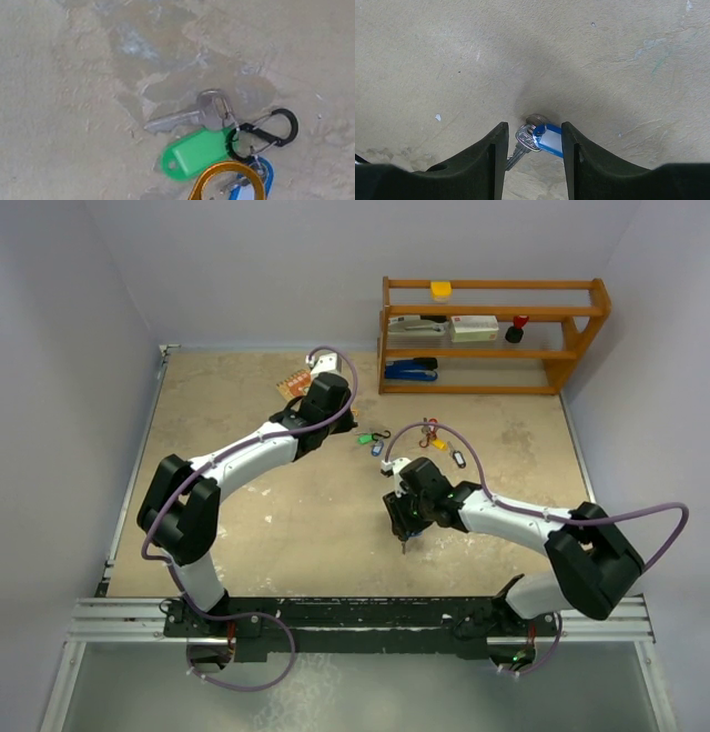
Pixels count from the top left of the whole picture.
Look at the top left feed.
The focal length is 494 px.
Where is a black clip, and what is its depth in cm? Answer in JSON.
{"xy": [269, 132], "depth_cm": 30.7}
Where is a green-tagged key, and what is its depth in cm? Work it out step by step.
Location: (190, 151)
Edge pixels: (162, 170), (227, 138)
Apparent size = sqrt((227 - 162)^2 + (170 - 138)^2) = 72 px
True size: about 4.3 cm
Depth = focal length * true size / apparent size = 494 * 4.3 / 72 = 29.5 cm
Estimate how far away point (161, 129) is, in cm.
28.3
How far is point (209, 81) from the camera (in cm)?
29.6
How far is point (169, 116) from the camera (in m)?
0.285
